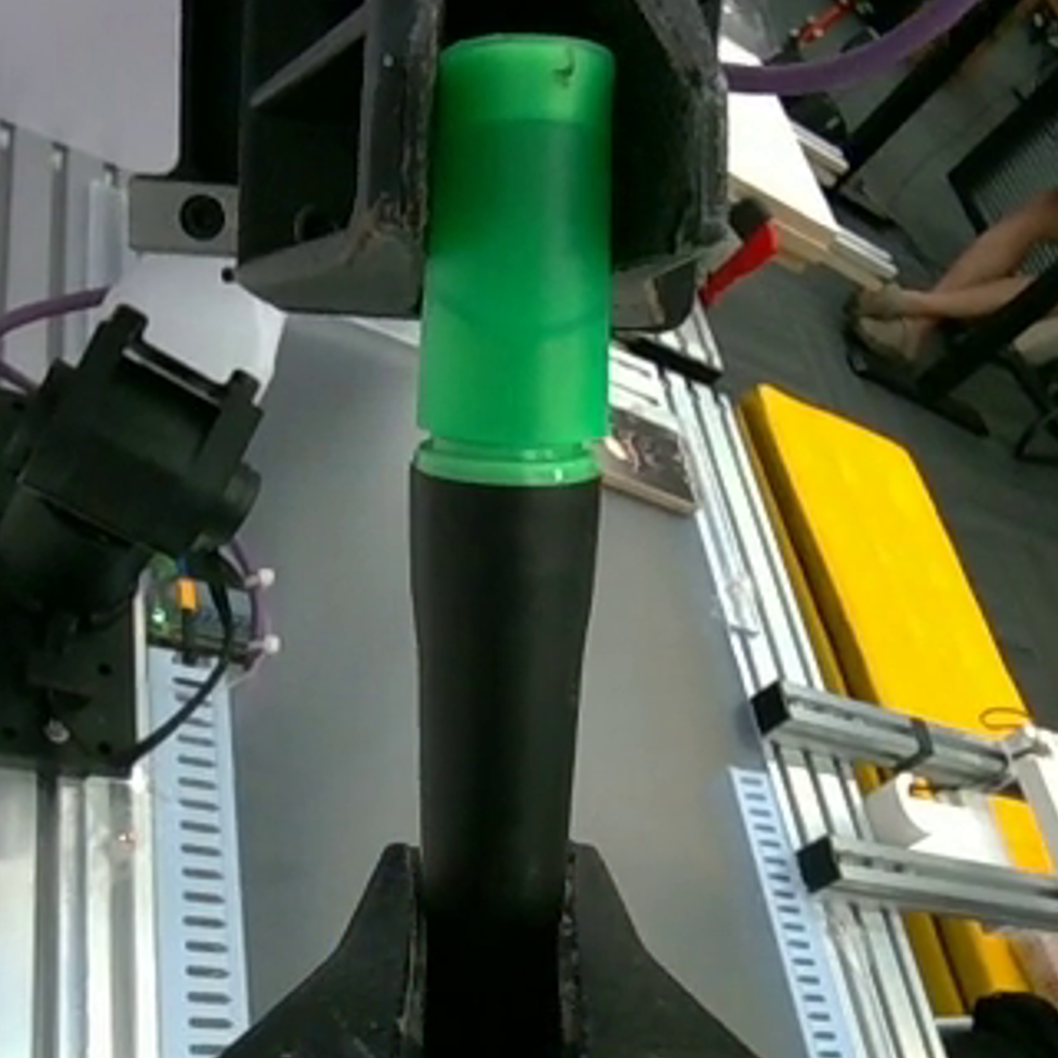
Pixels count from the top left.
**how big is the bright green cap lengthwise
Measure in millimetres. Number only.**
33

**gripper aperture needed for the bright green cap? Measure in millimetres. Number only.**
14

**Report the depth value at the bright green cap. Measure in millimetres. Number only.**
96

